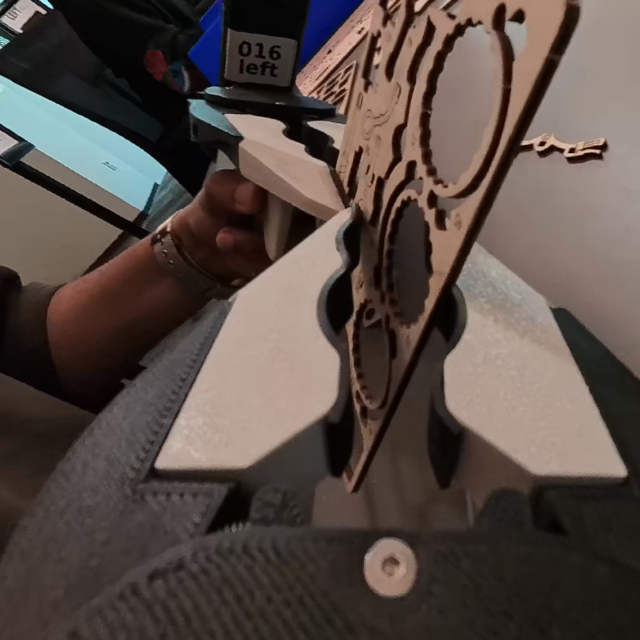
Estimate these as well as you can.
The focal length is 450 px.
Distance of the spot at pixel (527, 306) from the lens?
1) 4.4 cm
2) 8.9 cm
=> 2
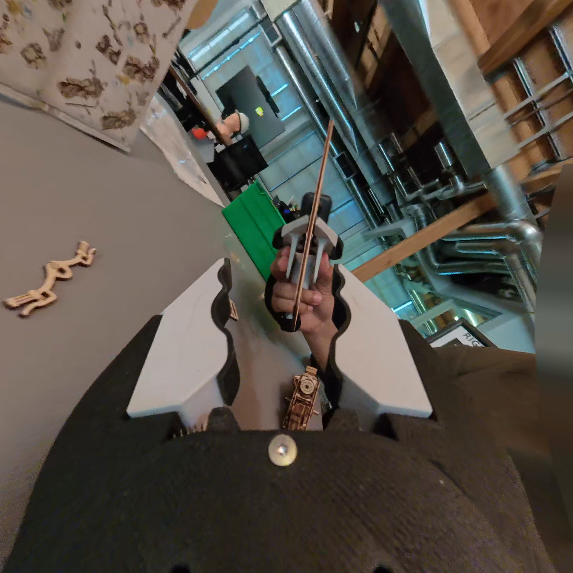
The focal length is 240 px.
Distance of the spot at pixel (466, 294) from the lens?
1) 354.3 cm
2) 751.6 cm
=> 1
